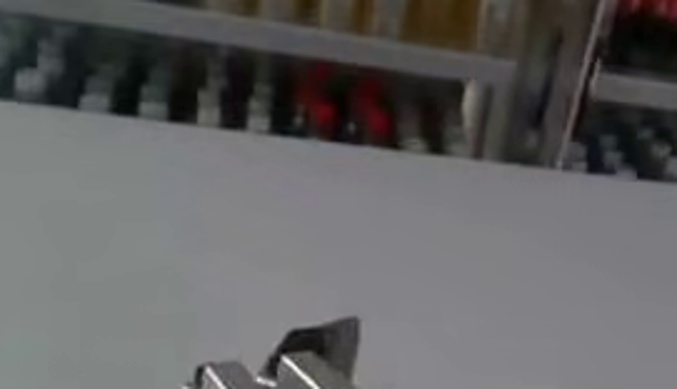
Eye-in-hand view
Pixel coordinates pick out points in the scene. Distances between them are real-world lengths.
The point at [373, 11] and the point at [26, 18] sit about 20.8 in from each other.
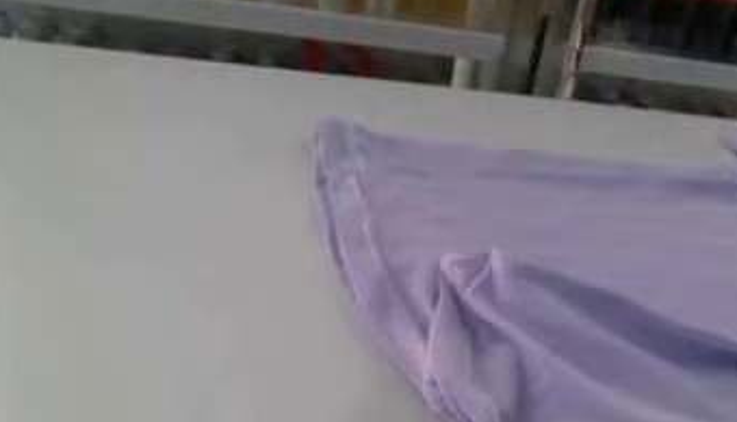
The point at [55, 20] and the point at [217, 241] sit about 39.3 in from each other.
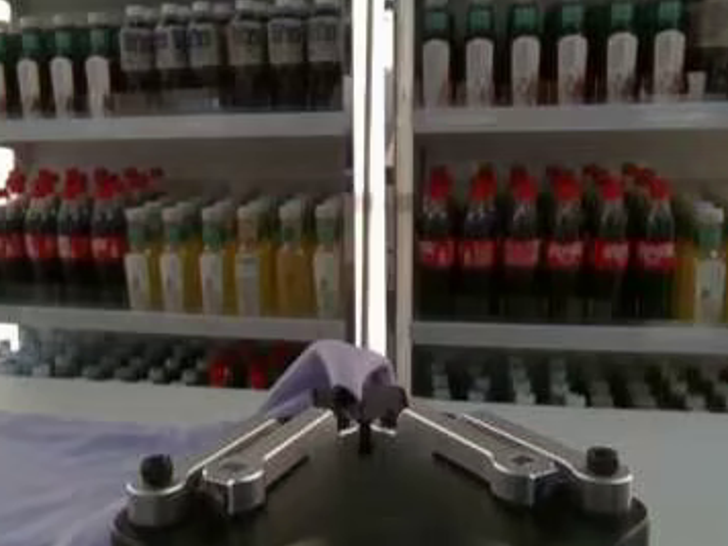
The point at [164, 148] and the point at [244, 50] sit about 17.1 in from each other.
